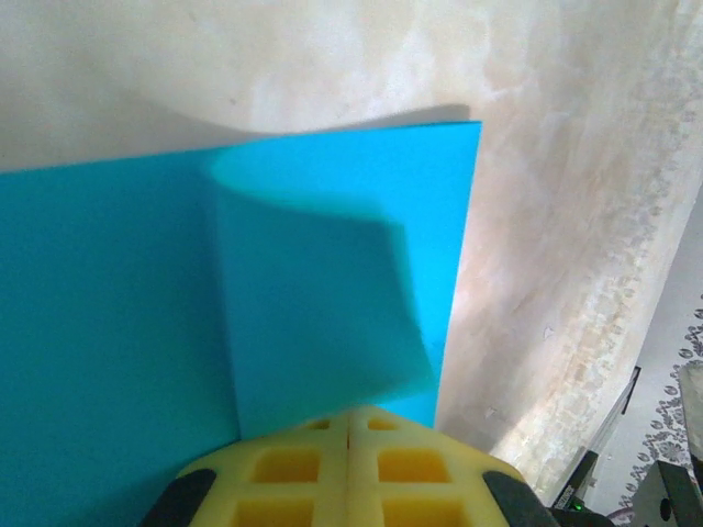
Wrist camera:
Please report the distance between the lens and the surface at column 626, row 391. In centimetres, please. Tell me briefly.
Roughly 58.4cm from the viewpoint.
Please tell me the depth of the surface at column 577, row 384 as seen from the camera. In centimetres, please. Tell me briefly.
About 29.3cm from the camera.
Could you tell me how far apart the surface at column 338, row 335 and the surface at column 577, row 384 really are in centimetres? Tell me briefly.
roughly 27.4cm
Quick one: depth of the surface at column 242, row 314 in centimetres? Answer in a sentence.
It's 6.5cm away.
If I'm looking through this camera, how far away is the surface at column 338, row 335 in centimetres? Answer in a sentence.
The depth is 8.1cm.
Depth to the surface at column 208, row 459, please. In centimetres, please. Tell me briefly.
Maybe 6.8cm.
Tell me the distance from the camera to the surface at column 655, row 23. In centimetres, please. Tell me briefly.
Roughly 17.5cm.
